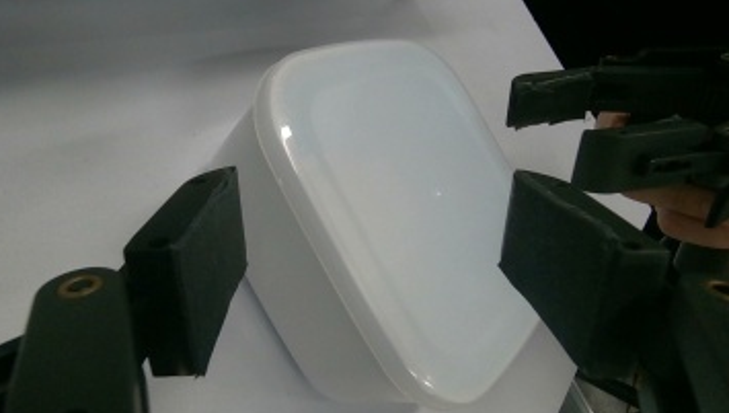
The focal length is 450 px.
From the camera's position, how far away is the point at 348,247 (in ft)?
0.407

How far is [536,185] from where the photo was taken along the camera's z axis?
94mm

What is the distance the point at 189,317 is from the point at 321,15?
0.234 metres

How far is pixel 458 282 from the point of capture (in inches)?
5.86

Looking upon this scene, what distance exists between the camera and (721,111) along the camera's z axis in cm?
20.0

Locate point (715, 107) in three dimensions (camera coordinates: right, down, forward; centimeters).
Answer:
(15.4, -4.3, 20.1)

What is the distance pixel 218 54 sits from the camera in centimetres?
20.4

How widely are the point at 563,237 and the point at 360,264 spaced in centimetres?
5.6

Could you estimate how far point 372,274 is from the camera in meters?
0.126

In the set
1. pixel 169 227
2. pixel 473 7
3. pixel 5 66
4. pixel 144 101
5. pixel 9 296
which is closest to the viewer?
pixel 169 227

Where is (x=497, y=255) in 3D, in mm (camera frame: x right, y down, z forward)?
(50, 19, 170)

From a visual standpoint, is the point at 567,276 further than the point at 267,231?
No

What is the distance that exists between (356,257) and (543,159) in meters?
0.311

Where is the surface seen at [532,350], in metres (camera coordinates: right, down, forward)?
(0.103, 0.088, 0.277)

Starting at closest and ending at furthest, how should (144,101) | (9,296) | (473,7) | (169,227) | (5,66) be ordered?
(169,227) → (9,296) → (5,66) → (144,101) → (473,7)

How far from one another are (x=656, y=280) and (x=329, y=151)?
0.087 m

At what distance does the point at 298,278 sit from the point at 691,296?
102 millimetres

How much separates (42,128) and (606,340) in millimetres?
170

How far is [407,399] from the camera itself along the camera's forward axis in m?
0.132

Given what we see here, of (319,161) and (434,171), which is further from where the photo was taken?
(434,171)

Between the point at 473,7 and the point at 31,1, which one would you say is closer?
the point at 31,1

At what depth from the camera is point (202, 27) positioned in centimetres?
20.4

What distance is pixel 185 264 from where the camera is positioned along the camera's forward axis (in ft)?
0.236
